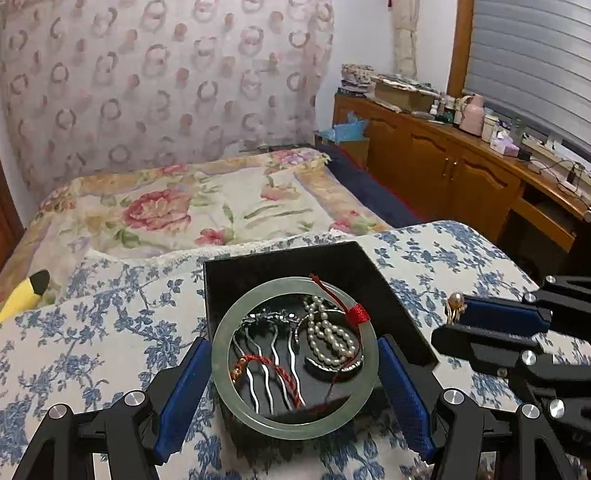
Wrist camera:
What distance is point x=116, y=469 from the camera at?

Estimated at 0.040 metres.

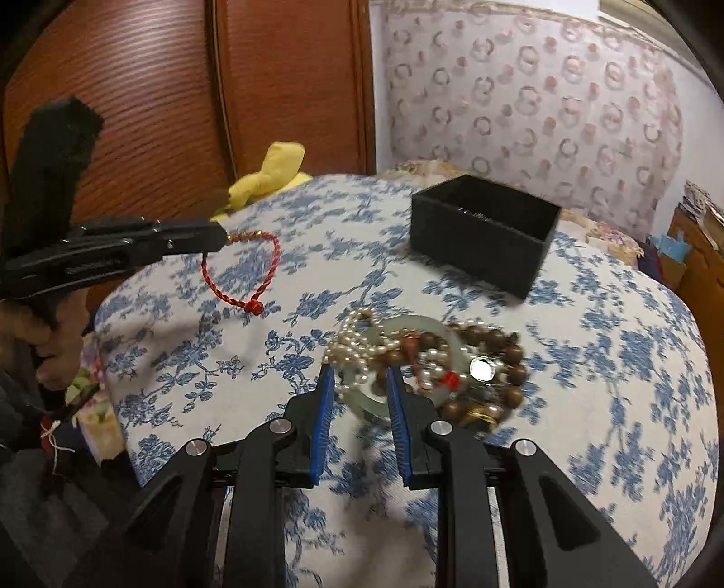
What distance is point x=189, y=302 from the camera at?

Estimated at 0.233 metres.

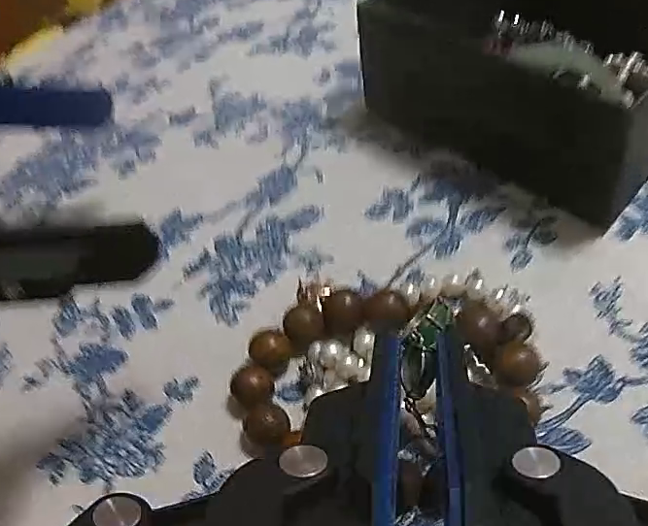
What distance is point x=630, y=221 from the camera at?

Estimated at 0.208 metres.

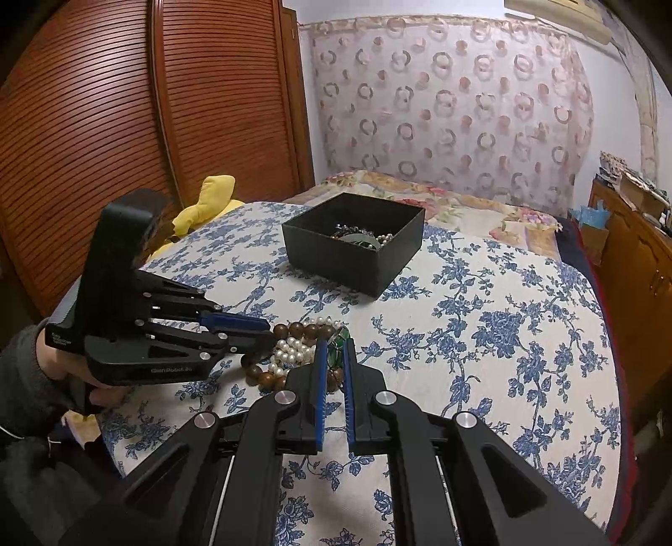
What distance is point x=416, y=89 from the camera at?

Estimated at 1.509 metres.

